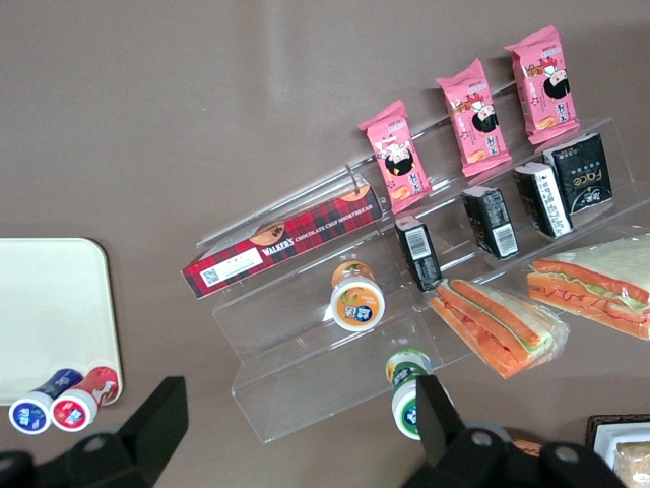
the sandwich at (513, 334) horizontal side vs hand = Right
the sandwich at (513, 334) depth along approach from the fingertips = 6.5 inches
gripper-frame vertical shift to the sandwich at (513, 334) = 1.7 inches down
